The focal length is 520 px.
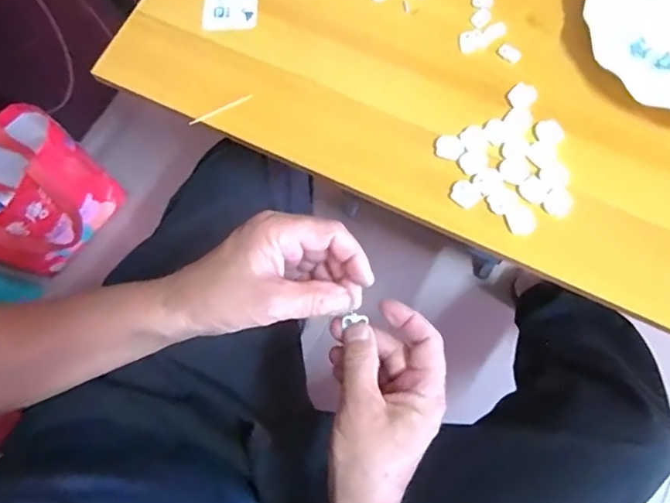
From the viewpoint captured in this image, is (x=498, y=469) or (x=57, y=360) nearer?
(x=57, y=360)

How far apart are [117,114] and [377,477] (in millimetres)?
971

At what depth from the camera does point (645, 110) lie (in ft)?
1.347

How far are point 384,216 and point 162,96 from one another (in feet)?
1.735

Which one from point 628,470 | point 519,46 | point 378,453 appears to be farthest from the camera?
point 519,46

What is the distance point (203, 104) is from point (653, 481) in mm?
492

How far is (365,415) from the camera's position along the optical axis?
1.058 ft

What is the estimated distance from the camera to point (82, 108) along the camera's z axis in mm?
1037

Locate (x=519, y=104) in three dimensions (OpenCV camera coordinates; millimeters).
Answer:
(158, -125, 427)

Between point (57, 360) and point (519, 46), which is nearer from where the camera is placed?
point (57, 360)

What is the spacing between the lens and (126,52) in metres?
0.486

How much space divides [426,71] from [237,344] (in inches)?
12.27

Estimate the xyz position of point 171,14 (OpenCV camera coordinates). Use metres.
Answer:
(-0.151, -0.221, 0.491)

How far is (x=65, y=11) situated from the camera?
0.891m

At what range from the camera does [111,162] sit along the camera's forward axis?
3.610ft

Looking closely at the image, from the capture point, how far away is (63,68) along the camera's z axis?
2.832ft

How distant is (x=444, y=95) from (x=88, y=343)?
0.333m

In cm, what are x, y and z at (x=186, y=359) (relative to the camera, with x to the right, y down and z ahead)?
(-13.4, 9.9, 48.8)

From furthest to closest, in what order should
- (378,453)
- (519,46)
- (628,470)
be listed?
(519,46) → (628,470) → (378,453)

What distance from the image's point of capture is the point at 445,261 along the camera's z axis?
2.990 ft

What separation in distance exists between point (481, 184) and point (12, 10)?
722 mm

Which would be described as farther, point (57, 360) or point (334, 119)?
point (334, 119)

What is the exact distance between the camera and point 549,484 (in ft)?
1.351
